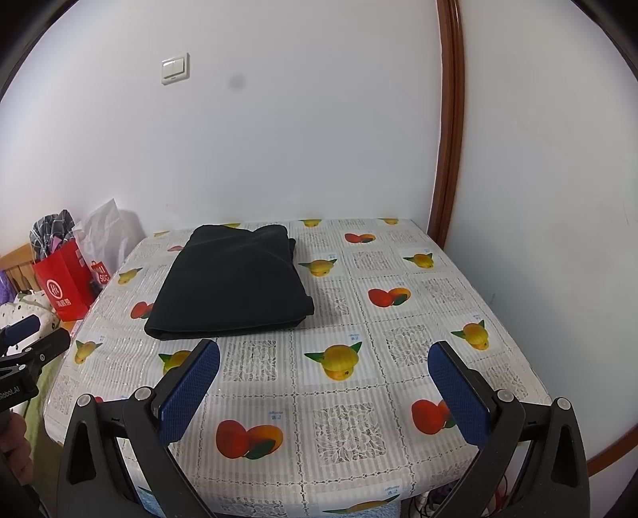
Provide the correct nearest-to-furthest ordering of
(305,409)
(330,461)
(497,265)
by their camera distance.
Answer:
(330,461) < (305,409) < (497,265)

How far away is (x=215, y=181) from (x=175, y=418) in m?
0.721

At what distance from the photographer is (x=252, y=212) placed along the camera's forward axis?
2.368 ft

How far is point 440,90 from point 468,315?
2.147ft

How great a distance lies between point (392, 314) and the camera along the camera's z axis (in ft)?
1.384

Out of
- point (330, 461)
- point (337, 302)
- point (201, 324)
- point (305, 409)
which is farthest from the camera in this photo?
point (337, 302)

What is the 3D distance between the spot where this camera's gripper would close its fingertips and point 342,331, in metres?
0.274

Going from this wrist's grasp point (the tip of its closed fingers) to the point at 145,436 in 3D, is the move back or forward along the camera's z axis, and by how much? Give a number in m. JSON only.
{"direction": "back", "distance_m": 0.084}

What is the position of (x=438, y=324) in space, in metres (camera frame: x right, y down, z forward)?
(0.202, 0.090, 0.397)

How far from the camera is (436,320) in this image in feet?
1.326

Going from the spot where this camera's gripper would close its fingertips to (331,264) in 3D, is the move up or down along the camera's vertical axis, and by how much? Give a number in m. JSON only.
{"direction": "up", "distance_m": 0.057}

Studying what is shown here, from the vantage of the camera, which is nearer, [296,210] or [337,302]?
[337,302]

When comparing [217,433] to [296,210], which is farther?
[296,210]

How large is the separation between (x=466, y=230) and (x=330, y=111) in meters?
0.529

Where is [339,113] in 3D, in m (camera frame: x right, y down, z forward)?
(0.044, -0.443, 0.579)

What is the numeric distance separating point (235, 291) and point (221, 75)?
58.9 cm

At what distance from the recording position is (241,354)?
0.354 metres

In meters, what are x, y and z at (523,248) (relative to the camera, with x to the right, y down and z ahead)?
(0.464, -0.059, 0.431)

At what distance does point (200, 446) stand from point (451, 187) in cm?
86.9

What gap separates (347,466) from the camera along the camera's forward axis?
0.737 feet

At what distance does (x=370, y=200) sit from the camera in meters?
0.742

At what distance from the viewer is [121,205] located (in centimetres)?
62.3

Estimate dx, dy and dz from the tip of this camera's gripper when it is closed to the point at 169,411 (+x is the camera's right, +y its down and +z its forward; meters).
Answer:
(-0.053, 0.010, -0.067)

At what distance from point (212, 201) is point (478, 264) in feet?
2.680

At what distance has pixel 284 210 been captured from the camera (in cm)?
73.1

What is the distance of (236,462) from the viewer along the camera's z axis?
21.9 centimetres

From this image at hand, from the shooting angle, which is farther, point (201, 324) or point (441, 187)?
point (441, 187)
